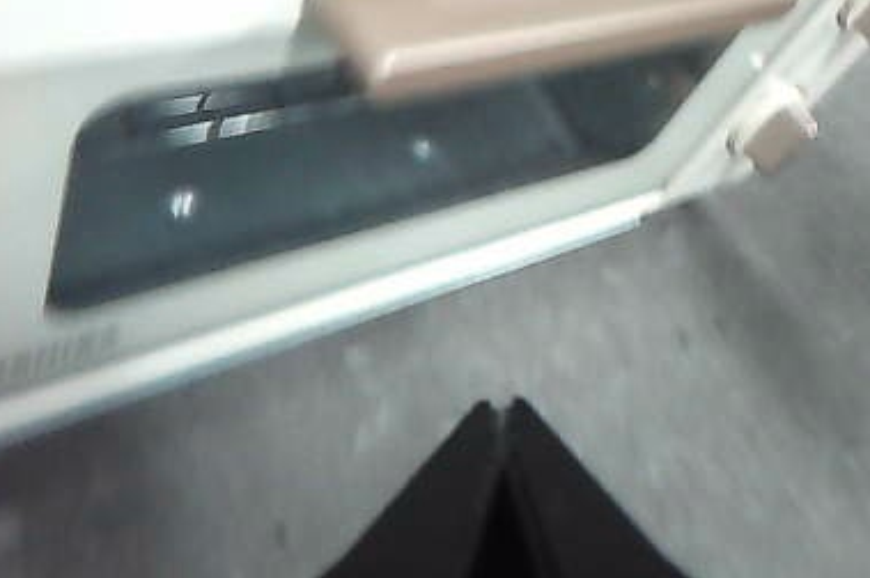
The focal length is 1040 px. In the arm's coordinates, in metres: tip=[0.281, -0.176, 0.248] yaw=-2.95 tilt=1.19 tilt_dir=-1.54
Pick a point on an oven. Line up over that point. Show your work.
Oven: at (53, 154)
Where the gripper would land: below the image
Offset right in the image ≈ -0.074 m
Offset up in the image ≈ 0.092 m
Image right, in the arm's axes = (cos(yaw), sin(yaw)) = (cos(-2.95), sin(-2.95)) = (-0.982, -0.190)
Image up, in the arm's axes = (-sin(yaw), cos(yaw)) = (0.190, -0.982)
Move = offset right × image right + offset up × image up = -0.074 × (-0.982, -0.190) + 0.092 × (0.190, -0.982) = (0.090, -0.076) m
New position = tip + move = (0.281, -0.176) + (0.090, -0.076) = (0.371, -0.252) m
Distance to move = √(0.090² + (-0.076)²) = 0.118 m
Lined up before the move (within 0.02 m)? 0.118 ≥ 0.02, so no
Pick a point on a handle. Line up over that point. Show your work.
Handle: at (545, 17)
Where the gripper would land: below the image
Offset right in the image ≈ 0.018 m
Offset up in the image ≈ 0.123 m
Image right, in the arm's axes = (cos(yaw), sin(yaw)) = (cos(-2.95), sin(-2.95)) = (-0.982, -0.190)
Image up, in the arm's axes = (-sin(yaw), cos(yaw)) = (0.190, -0.982)
Move = offset right × image right + offset up × image up = 0.018 × (-0.982, -0.190) + 0.123 × (0.190, -0.982) = (0.006, -0.124) m
New position = tip + move = (0.281, -0.176) + (0.006, -0.124) = (0.287, -0.300) m
Distance to move = √(0.006² + (-0.124)²) = 0.124 m
Lined up before the move (within 0.02 m)? 0.124 ≥ 0.02, so no
